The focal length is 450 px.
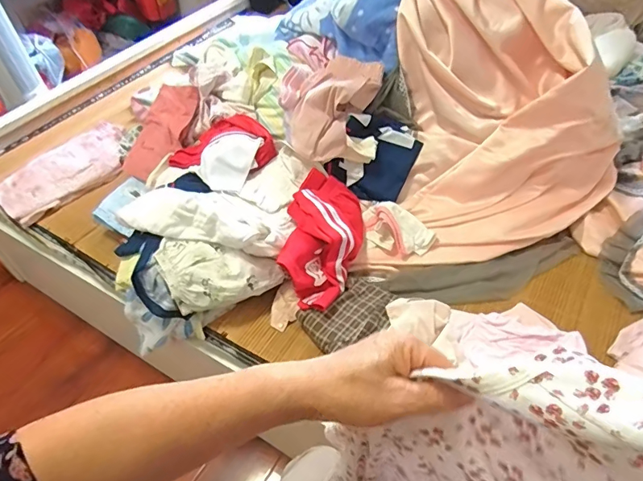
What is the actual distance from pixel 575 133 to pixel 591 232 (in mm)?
206

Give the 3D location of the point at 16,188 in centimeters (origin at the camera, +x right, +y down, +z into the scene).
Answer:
(-75.7, -12.9, 112.0)

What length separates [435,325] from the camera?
78.4 centimetres

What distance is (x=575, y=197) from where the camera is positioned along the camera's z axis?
94.6 cm

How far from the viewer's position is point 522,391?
0.844 ft

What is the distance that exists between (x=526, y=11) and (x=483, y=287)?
53.0 centimetres

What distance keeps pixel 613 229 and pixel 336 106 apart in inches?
24.32

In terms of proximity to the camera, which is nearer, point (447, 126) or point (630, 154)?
point (447, 126)

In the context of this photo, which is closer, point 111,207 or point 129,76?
point 111,207

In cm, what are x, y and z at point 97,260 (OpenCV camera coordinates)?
(-49.8, 4.4, 100.1)

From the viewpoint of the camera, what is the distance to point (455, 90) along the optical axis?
0.92m

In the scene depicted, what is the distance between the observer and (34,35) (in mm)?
1761

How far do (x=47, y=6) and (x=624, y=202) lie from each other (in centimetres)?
210.0

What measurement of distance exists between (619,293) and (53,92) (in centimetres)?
157.8

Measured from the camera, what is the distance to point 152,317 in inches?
34.80

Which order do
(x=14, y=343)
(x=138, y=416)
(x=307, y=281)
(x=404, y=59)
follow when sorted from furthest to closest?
(x=14, y=343), (x=404, y=59), (x=307, y=281), (x=138, y=416)

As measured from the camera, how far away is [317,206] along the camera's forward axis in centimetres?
85.2

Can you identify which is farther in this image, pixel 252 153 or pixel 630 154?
pixel 630 154

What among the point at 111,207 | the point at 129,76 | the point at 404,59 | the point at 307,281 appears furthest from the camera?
the point at 129,76

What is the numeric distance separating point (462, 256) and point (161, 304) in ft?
1.94

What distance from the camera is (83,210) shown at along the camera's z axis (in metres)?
1.15

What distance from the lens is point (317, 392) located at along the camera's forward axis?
1.008ft

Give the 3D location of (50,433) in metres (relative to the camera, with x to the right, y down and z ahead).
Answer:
(-0.176, 0.126, 0.293)
